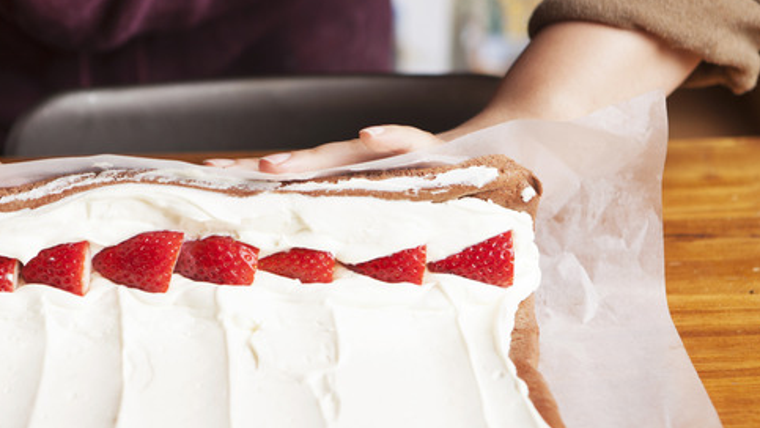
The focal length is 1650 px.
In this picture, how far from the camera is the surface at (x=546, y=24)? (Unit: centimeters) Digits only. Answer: 73.4
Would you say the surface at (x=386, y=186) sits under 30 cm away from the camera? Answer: no
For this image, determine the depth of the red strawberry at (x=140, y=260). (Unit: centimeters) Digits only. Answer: 62.3
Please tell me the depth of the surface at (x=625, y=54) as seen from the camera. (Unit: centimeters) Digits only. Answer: 71.8
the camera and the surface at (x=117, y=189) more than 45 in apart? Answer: no
